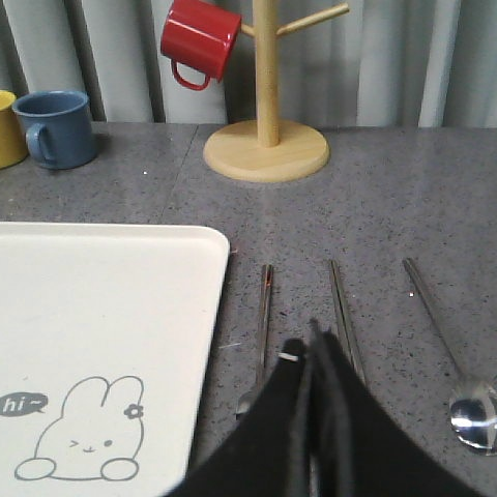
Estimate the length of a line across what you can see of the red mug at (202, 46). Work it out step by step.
True size ≈ 6.8 cm
Opposite edges: (163, 32), (228, 56)
Apparent size = √((228 − 163)² + (56 − 32)²) = 69 px
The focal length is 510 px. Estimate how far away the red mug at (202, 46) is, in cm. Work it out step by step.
Distance = focal length × true size ÷ apparent size = 510 × 6.8 ÷ 69 = 50.3 cm
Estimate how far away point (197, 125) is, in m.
0.67
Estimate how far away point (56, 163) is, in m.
0.56
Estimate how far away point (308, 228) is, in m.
0.48
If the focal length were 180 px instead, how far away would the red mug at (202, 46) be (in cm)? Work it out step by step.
Distance = focal length × true size ÷ apparent size = 180 × 6.8 ÷ 69 = 17.7 cm
